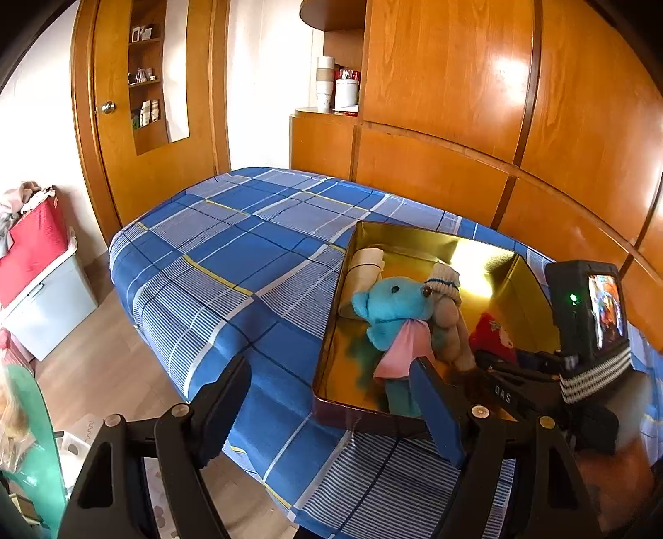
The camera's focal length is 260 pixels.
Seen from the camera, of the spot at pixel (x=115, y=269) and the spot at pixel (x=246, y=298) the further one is the spot at pixel (x=115, y=269).
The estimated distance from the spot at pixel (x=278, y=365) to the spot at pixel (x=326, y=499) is 12.9 centimetres.
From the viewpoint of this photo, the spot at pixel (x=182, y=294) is 28.2 centimetres away.
